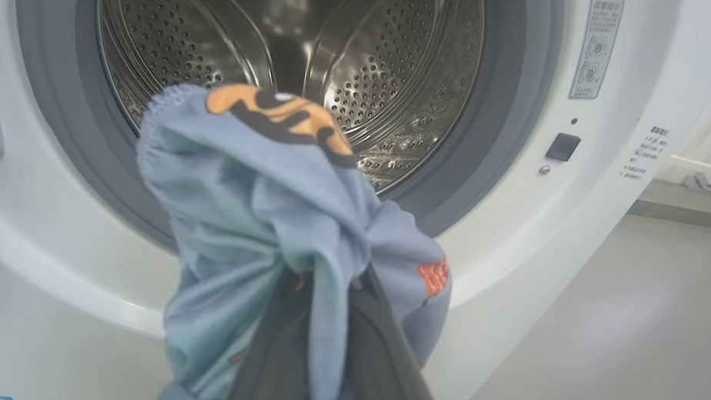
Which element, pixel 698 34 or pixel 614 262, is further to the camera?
pixel 614 262

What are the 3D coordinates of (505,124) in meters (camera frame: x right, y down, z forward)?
(0.113, -0.057, 0.289)

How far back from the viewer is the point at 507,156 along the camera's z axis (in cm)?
30.4

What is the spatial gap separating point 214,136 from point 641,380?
1.021 metres

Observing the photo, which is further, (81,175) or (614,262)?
(614,262)

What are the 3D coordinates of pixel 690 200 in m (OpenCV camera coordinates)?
(1.456, 0.002, 1.660)

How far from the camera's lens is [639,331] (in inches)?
36.29

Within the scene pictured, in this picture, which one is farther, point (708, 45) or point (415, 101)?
point (415, 101)

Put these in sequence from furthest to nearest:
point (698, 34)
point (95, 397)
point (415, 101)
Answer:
point (415, 101) > point (95, 397) > point (698, 34)

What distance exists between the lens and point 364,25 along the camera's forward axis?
1.843 feet

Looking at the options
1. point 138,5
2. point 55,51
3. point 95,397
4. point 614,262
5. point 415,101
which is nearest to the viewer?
point 55,51

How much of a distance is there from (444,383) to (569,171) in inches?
11.84

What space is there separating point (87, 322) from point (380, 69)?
0.513 meters

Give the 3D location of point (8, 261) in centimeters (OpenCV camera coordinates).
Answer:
(-24.2, 4.3, 24.6)

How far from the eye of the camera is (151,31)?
0.512 metres

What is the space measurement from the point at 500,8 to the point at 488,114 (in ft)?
0.253

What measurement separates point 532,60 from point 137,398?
0.465m

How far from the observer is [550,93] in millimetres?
284

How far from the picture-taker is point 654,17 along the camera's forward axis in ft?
0.837

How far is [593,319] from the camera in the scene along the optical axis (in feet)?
3.001

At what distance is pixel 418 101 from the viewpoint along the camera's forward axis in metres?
0.627

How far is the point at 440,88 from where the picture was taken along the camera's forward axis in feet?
1.954

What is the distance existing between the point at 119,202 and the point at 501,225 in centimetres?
31.6
